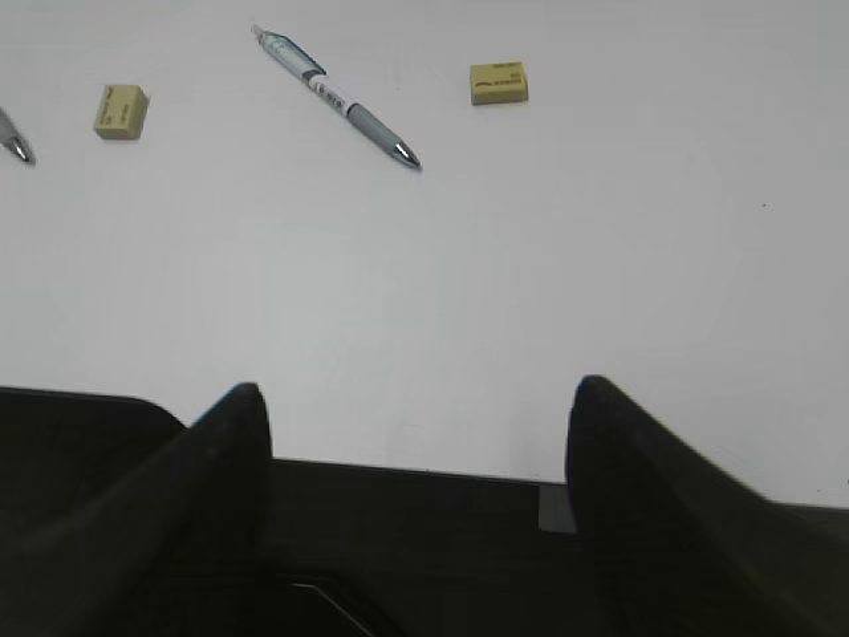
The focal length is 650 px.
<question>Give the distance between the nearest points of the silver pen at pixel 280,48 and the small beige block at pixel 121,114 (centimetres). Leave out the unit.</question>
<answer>7.6</answer>
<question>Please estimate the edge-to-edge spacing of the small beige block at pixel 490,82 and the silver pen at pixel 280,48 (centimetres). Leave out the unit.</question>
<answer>5.1</answer>
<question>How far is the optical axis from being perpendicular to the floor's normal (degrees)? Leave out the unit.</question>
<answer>70</answer>
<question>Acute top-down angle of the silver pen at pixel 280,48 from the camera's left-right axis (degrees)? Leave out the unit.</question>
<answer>45</answer>
